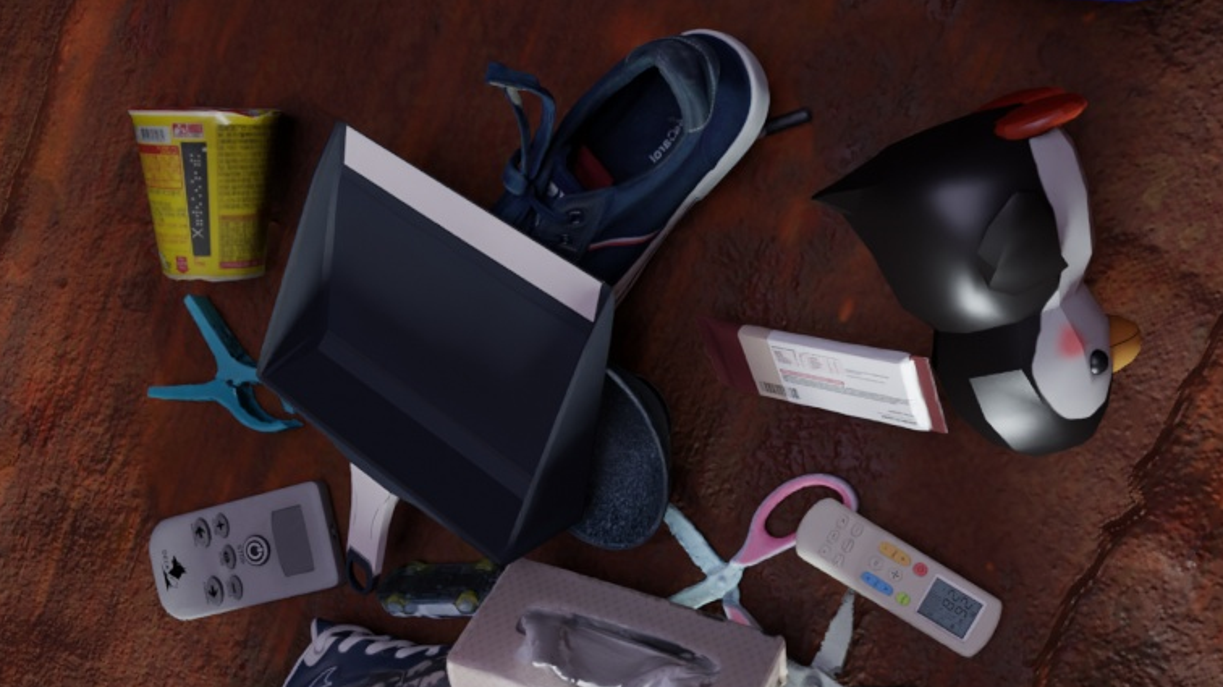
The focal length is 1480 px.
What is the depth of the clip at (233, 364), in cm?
103.1
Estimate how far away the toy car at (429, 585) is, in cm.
97.3
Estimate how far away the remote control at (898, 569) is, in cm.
86.0
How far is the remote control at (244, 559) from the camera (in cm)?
103.9
